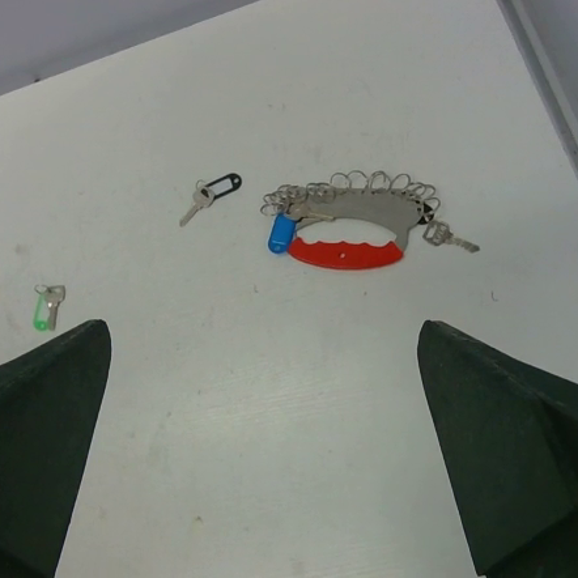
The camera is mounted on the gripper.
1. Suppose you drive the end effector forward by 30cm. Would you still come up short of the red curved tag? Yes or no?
No
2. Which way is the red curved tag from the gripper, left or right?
right
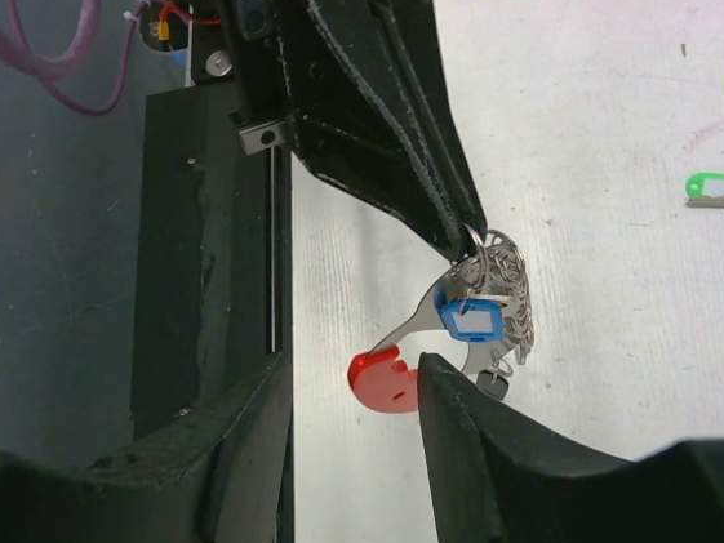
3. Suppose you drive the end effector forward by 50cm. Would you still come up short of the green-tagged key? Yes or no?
No
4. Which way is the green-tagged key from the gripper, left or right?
right
